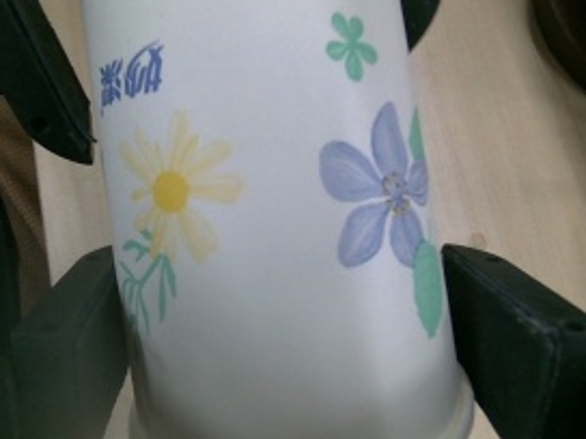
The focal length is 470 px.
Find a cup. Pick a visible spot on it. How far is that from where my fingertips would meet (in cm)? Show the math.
Where the fingertips would meet: at (283, 280), depth ≈ 11.2 cm
Cup: at (302, 392), depth ≈ 5.7 cm
Ahead = object depth - fingertip depth = 5.7 - 11.2 = -5.5 cm
Right of the fingertips ≈ -0.2 cm
Down from the fingertips ≈ 1.0 cm
Straight-line distance = √(ahead² + right² + down²) = √((-5.5)² + (-0.2)² + 1.0²) = 5.6 cm
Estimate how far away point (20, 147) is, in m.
0.269
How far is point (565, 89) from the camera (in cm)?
16.4
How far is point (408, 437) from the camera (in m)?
0.060
